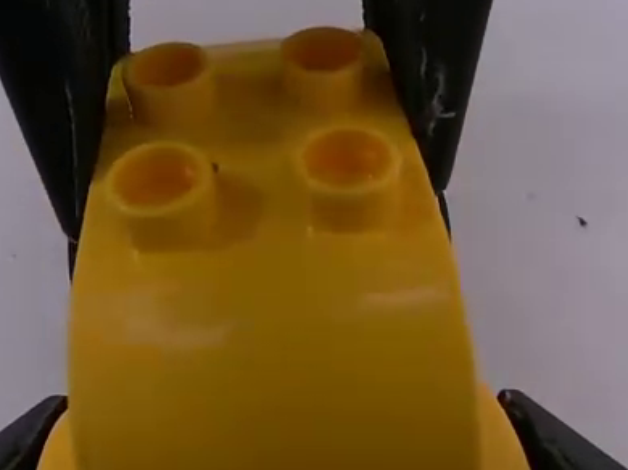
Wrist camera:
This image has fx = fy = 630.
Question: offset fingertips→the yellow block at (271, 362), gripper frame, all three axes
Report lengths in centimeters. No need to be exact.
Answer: 0 left, 4 up, 3 back

